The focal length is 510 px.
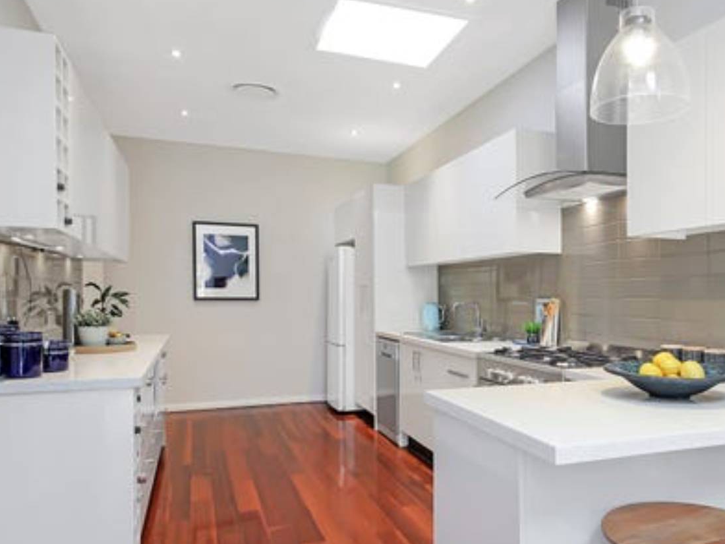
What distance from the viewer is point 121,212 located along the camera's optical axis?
13.7 feet

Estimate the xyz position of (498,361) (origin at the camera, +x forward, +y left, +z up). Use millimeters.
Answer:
(2819, -757, -500)

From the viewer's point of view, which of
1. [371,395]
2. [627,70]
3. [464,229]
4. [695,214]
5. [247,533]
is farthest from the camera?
[371,395]

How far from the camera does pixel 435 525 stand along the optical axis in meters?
1.62

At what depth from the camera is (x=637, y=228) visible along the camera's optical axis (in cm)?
225

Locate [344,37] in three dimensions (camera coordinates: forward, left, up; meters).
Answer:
(3.25, 0.11, 1.46)

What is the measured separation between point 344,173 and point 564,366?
4133mm

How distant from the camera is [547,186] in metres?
2.78

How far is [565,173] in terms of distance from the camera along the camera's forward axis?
8.52 ft

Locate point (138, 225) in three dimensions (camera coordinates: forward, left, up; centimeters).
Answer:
(524, 225, 46)

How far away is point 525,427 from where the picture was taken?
3.99 feet

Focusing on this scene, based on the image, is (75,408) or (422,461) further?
(422,461)

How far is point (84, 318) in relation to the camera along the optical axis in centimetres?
336

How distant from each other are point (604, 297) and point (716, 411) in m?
1.60

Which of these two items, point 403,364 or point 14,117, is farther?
point 403,364

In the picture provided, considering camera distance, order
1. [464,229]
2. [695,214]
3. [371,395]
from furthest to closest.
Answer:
1. [371,395]
2. [464,229]
3. [695,214]

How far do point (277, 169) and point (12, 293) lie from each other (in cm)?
339

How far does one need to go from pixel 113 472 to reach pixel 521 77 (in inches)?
134

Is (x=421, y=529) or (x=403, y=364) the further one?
(x=403, y=364)

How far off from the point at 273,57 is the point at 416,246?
1847mm

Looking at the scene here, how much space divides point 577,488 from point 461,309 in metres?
3.10

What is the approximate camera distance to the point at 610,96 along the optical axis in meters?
1.61

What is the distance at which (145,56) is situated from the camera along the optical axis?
11.5ft
